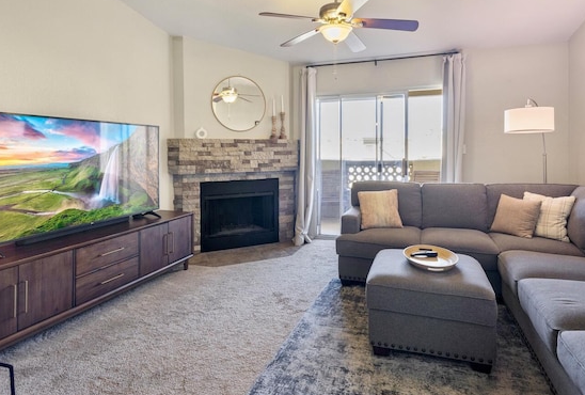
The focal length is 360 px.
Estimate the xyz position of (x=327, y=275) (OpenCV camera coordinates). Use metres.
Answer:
(0.36, 0.80, 3.67)

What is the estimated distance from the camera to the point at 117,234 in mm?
2974

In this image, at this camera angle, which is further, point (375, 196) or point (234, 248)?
point (234, 248)

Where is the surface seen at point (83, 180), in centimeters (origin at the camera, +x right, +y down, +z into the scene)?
(-165, -13, 292)

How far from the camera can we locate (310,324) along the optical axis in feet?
8.51

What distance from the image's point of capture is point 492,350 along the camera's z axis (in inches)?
76.4

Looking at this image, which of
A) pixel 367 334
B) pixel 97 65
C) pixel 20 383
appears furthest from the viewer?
pixel 97 65

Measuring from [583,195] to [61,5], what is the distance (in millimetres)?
4624

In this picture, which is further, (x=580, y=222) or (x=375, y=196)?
(x=375, y=196)

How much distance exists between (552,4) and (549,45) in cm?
122

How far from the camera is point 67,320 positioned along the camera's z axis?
2.72 meters

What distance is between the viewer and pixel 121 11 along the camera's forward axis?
3.55m

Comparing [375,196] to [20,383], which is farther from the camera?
[375,196]

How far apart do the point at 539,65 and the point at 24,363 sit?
5653mm

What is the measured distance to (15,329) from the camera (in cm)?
221

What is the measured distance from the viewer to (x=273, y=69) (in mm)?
5069

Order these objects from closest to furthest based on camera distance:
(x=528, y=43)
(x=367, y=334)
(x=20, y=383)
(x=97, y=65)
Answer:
1. (x=20, y=383)
2. (x=367, y=334)
3. (x=97, y=65)
4. (x=528, y=43)

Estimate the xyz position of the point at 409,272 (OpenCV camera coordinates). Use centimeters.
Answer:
(73, 47, 221)

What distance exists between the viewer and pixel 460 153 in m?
4.51

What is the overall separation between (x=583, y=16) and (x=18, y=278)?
5.20 metres

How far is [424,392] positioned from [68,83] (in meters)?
3.39

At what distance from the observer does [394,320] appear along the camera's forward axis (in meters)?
2.14

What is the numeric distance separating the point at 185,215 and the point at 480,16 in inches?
143
